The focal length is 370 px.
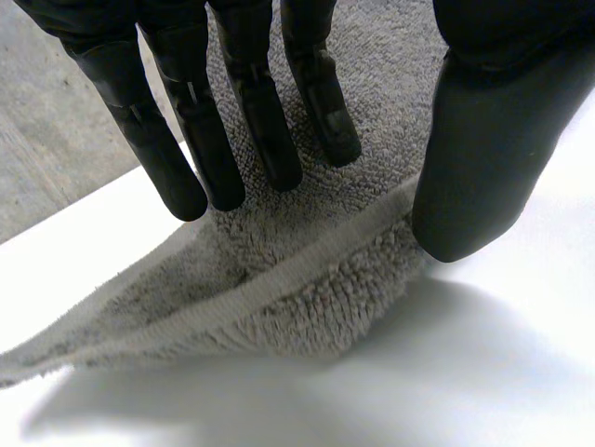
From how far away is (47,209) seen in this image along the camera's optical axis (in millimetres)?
523

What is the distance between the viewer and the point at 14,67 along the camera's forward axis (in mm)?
486

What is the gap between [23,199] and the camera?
50.3cm

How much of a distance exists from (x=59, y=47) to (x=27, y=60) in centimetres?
4.7

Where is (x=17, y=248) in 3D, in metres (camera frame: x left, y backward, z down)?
(0.333, -0.428, 0.026)

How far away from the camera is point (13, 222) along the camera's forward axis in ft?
1.628

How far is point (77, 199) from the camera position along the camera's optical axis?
549mm

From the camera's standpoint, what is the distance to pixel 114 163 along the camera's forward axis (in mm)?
585

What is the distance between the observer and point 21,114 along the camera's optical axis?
1.622 ft

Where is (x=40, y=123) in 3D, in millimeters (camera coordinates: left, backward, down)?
(364, -510, -146)

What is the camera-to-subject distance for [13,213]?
49.6cm

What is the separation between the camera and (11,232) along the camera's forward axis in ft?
1.625

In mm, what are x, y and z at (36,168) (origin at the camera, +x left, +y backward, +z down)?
(370, -511, -83)
